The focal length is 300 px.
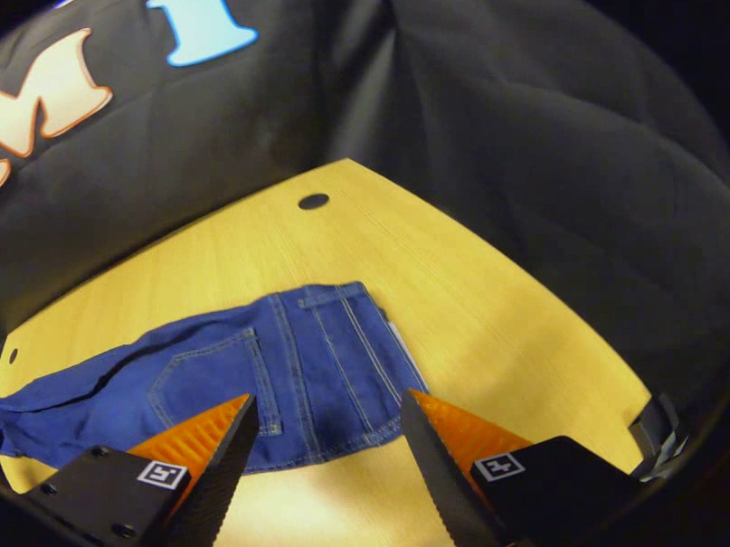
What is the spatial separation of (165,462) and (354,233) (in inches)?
15.40

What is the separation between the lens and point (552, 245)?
2.252 ft

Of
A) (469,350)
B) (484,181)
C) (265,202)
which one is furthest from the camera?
(484,181)

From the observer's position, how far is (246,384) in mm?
225

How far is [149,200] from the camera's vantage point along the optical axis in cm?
43.5

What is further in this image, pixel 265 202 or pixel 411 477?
pixel 265 202

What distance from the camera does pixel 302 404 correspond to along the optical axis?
0.686 feet

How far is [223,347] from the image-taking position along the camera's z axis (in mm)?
248

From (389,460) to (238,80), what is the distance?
0.659 metres

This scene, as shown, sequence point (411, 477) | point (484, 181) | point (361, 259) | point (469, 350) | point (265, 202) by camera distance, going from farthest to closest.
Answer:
point (484, 181)
point (265, 202)
point (361, 259)
point (469, 350)
point (411, 477)

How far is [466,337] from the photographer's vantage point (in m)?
0.266

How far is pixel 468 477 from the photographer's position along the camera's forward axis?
6.5 centimetres

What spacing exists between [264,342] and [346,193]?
1.212ft

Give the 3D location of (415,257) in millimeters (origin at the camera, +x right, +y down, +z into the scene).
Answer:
(65, -23, 367)

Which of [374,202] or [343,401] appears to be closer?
[343,401]

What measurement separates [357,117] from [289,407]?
685 millimetres

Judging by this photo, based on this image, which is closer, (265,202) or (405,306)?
(405,306)

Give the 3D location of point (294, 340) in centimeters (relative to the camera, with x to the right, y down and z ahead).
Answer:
(-6.2, 6.8, 24.9)

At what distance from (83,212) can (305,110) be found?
0.516 metres

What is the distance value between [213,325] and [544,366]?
327 mm

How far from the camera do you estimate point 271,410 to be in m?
0.206

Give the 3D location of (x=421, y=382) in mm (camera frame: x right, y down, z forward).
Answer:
(49, 101, 224)

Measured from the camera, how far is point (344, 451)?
183 millimetres
